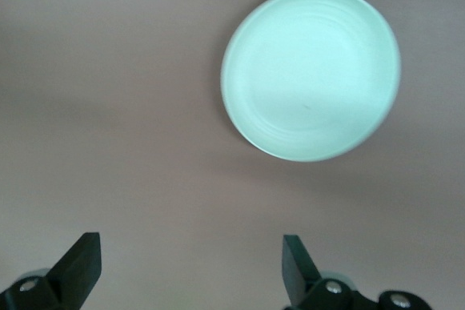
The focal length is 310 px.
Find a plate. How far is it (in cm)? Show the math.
Position in the image: (311, 62)
Opposite edges: (221, 74), (399, 74)
Apparent size = 399 - 221 = 178 px
Real size ~ 23.1 cm
Distance from the camera = focal length * real size / apparent size = 310 * 23.1 / 178 = 40.2 cm
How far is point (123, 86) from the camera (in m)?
0.441
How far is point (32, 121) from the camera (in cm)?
46.4
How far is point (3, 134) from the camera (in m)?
0.472
